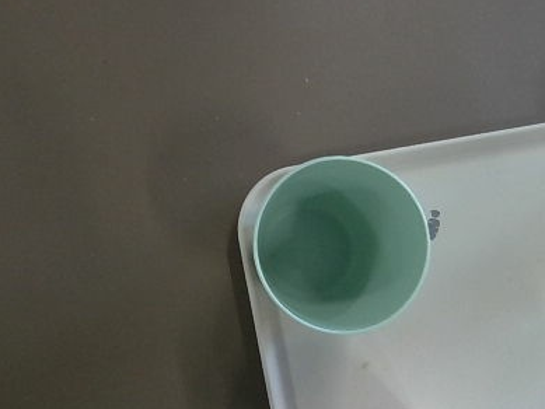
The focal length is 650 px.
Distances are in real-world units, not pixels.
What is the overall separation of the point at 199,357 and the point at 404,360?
0.366 ft

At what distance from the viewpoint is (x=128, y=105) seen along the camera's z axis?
0.359 m

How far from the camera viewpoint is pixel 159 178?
0.357 meters

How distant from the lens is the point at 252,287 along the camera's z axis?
0.353 meters

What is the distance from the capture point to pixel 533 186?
0.382m

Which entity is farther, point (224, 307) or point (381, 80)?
point (381, 80)

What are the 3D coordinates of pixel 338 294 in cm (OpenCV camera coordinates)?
(3.5, 4.8, 34.7)

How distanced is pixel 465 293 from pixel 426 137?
9.2cm

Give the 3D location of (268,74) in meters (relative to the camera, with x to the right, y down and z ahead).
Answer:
(-0.002, -0.074, 0.371)

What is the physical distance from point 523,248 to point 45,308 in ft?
0.875

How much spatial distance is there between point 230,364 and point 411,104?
180 mm

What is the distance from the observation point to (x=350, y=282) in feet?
1.146

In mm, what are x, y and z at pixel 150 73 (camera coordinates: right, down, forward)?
(-68, -73, 362)

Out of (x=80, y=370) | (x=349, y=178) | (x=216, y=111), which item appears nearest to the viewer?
(x=349, y=178)

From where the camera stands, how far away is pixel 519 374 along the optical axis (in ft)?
1.214

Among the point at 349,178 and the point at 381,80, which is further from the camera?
the point at 381,80

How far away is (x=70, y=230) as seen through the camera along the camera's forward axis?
13.72 inches

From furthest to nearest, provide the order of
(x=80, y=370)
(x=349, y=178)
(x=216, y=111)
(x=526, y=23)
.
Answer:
(x=526, y=23), (x=216, y=111), (x=80, y=370), (x=349, y=178)

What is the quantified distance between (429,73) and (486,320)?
0.480 ft

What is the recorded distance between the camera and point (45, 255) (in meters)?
0.346

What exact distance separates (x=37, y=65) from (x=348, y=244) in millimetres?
197

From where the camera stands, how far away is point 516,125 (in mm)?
387

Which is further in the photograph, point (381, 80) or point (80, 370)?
point (381, 80)
